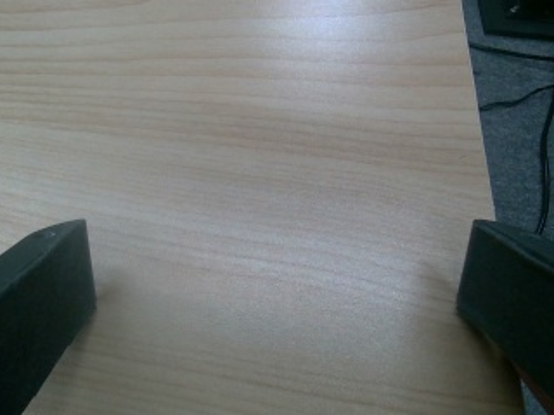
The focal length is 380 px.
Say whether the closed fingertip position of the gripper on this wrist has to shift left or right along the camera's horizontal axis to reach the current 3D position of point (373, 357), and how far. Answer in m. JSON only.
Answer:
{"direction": "right", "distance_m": 0.024}

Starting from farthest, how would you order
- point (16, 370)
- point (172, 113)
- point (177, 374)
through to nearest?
point (172, 113), point (177, 374), point (16, 370)

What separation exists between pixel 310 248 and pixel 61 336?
0.063 meters

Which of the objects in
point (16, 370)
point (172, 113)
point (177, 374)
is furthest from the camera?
point (172, 113)

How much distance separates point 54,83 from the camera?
0.124 meters

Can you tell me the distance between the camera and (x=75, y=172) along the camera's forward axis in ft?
0.357

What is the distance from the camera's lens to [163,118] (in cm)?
12.0

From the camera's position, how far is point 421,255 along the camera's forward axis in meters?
0.106

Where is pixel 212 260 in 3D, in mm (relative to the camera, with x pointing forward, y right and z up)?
(100, -18, -14)

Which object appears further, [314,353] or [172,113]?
[172,113]

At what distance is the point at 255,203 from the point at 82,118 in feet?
0.212

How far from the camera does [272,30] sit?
143mm

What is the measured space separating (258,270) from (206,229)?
0.061ft

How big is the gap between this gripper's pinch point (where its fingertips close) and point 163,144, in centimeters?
4.3

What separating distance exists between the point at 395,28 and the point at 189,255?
11.7cm

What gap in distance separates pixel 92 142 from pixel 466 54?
135 mm

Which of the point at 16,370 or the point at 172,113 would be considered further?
the point at 172,113

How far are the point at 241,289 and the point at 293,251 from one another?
0.058 ft

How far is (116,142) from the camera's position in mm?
115

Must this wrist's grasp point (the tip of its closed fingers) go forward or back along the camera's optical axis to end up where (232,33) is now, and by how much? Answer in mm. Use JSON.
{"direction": "forward", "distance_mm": 28}

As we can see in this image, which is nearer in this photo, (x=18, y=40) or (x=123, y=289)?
(x=123, y=289)

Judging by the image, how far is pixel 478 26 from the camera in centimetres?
119.3

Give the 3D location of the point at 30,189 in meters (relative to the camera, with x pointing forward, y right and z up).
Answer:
(0.105, -0.073, 0.005)

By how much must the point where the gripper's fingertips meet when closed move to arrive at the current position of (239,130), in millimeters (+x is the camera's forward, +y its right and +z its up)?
(8, -11, 31)

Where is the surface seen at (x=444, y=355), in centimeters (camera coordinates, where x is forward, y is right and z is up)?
(9.4, 4.0, -3.6)

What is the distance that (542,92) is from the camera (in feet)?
3.539

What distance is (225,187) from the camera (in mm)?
111
